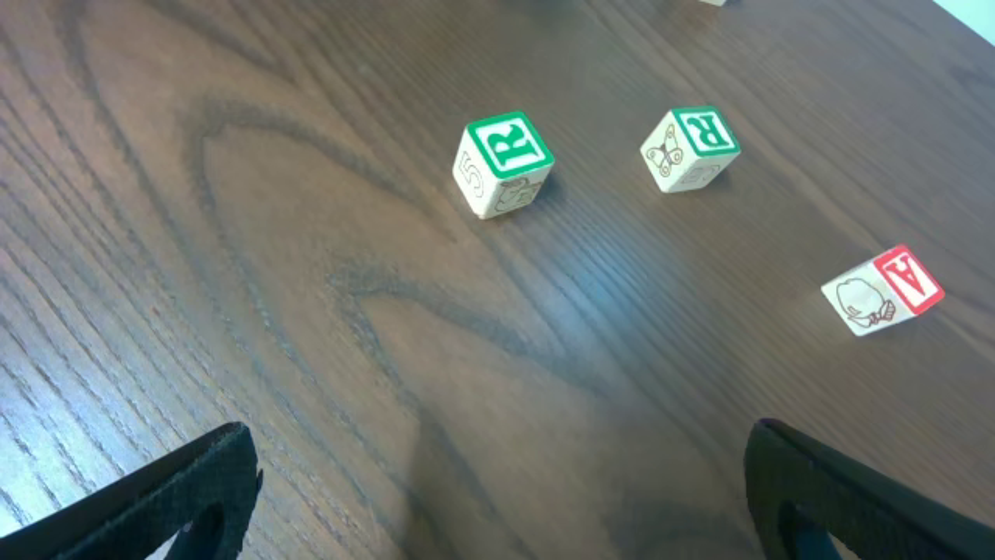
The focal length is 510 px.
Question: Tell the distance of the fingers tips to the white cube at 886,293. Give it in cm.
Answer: 22.9

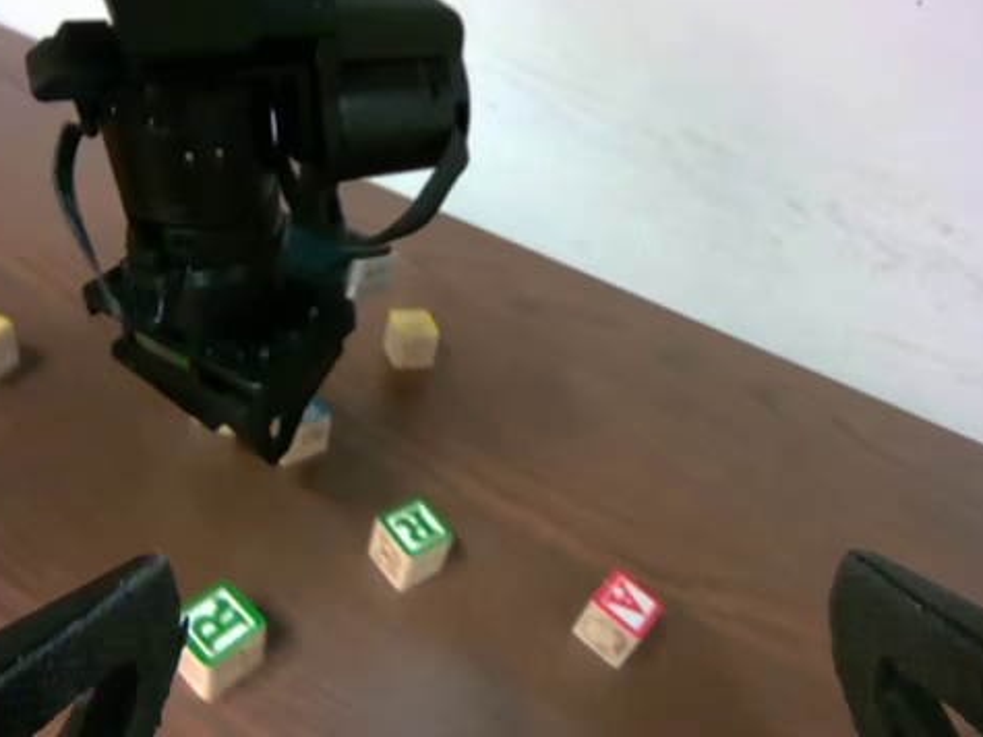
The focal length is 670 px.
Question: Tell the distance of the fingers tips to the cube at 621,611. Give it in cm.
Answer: 27.1

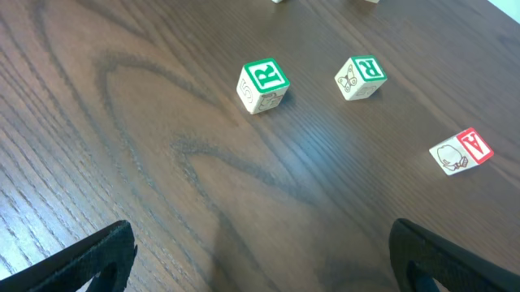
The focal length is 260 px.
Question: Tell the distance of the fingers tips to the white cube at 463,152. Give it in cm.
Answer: 22.8

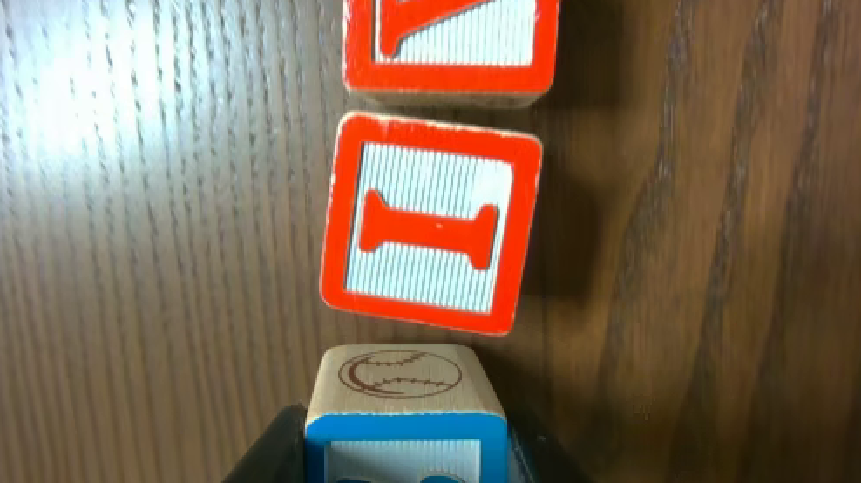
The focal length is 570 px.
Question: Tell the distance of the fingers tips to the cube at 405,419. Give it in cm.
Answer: 1.8

